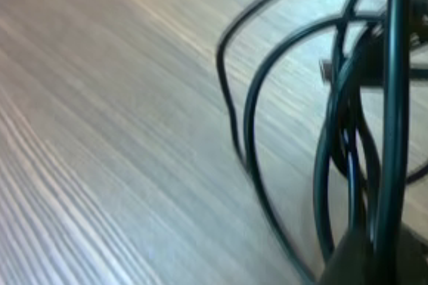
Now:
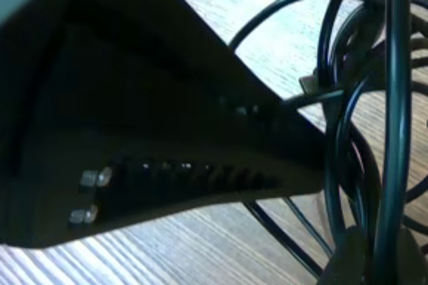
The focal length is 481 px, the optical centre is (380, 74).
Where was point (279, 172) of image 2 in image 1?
moved
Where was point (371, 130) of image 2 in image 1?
[427, 199]
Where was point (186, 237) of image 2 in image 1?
out of view
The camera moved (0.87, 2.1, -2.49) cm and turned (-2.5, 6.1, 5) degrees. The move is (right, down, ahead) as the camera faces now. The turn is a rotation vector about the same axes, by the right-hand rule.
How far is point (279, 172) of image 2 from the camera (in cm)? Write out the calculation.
Match in image 1: it moved, so can't triangulate
Depth by eye ~ 12.7 cm
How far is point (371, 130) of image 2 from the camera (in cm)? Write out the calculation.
Match in image 1: (427, 199)
Lens distortion: small
With the camera's turn undone = (427, 199) rotated by (2.5, -6.1, -5) degrees = (385, 174)
Parallax in y = 174 - 130 = 44 px
Pixels from centre = 174 - 74 = 100 px
Depth = (focal length * move down - pixels from centre * move ahead) / parallax = (481 * 2.1 - 100 * (-2.49)) / 44 = (1010.1 - (-249)) / 44 = 1259.1 / 44 = 28.6 cm
